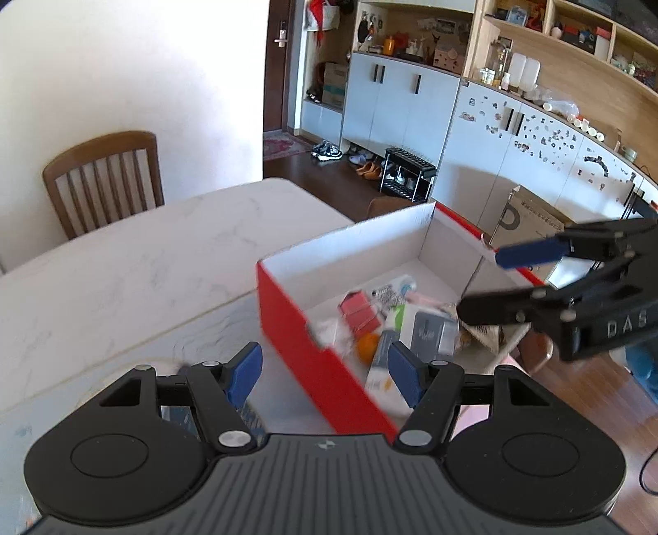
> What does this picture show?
A black robot gripper with blue tips is in front of an open red and white box of assorted items on a marble-look table, with a wooden chair and white cabinets in the background.
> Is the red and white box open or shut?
Open
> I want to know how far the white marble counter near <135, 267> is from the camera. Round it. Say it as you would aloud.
forty-one centimetres
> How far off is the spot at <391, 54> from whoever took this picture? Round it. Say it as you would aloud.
one hundred ninety-four centimetres
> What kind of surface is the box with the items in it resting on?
A white marble-look table
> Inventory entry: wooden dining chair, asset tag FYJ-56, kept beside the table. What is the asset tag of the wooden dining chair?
FYJ-56
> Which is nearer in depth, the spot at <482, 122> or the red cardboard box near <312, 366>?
the red cardboard box near <312, 366>
